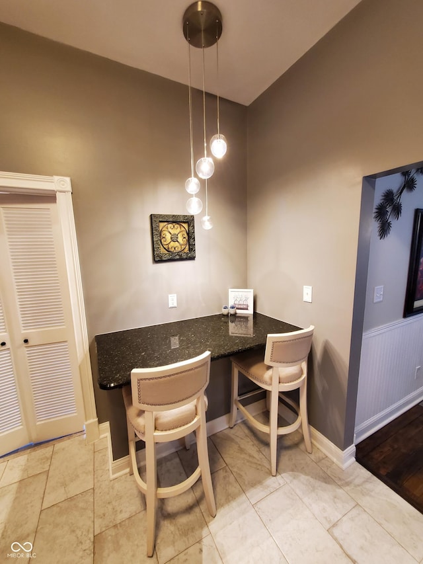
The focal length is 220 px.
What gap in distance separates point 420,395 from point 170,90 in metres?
3.69

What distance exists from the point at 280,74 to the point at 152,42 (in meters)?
0.99

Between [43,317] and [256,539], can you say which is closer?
[256,539]

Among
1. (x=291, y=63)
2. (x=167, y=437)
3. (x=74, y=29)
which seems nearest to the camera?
(x=167, y=437)

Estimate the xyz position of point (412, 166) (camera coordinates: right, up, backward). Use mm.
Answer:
(1048, 604, -1125)

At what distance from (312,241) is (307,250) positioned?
0.08 metres

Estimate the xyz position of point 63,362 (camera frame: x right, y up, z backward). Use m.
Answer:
(-1.23, -0.67, -1.79)

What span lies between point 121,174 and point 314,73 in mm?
1553

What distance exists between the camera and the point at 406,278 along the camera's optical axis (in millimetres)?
1911

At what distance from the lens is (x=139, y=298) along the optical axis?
1811mm

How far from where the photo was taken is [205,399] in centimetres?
132

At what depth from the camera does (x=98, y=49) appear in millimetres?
1487

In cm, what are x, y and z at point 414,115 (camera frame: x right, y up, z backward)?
(99, 82, -105)

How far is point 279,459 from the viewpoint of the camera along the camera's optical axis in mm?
1644

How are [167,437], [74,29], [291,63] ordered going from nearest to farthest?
[167,437] → [74,29] → [291,63]

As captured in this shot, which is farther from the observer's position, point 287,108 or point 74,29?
point 287,108

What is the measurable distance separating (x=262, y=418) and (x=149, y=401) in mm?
1514

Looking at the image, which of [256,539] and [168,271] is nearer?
[256,539]

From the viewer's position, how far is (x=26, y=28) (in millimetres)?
1351

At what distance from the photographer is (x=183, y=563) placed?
1084 mm

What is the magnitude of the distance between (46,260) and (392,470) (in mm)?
2986

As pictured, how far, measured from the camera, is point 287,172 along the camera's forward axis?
5.82ft

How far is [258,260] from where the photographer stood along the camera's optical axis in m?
2.15
